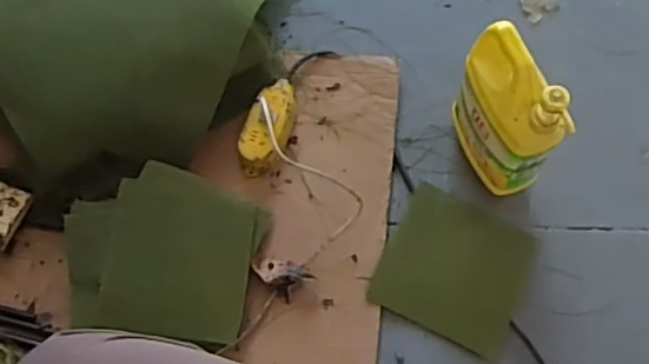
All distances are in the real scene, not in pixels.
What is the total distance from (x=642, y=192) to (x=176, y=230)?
2.080 feet

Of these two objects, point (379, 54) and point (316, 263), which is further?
point (379, 54)

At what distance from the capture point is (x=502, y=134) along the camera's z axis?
2.662 feet

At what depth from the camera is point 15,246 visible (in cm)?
93.3

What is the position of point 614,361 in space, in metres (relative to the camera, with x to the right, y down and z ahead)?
(0.358, 0.221, 0.852)

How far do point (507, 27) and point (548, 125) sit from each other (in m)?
0.124

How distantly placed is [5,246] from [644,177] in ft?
2.829

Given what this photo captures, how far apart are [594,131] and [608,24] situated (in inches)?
6.88

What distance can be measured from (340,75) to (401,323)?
1.189 ft

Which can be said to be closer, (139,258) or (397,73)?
(139,258)

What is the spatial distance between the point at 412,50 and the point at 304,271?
364 millimetres

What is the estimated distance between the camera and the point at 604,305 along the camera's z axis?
874mm

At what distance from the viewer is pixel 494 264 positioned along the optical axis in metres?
0.900

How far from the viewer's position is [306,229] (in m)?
0.928

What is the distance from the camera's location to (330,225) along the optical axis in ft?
3.040

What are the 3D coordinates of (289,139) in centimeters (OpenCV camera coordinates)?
(-4.9, -5.9, 98.0)

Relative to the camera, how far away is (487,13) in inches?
41.10

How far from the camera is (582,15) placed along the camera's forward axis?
103.2 centimetres

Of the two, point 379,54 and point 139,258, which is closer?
point 139,258

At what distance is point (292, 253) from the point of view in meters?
0.914

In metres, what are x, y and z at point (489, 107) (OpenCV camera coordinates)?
(0.194, -0.087, 0.821)
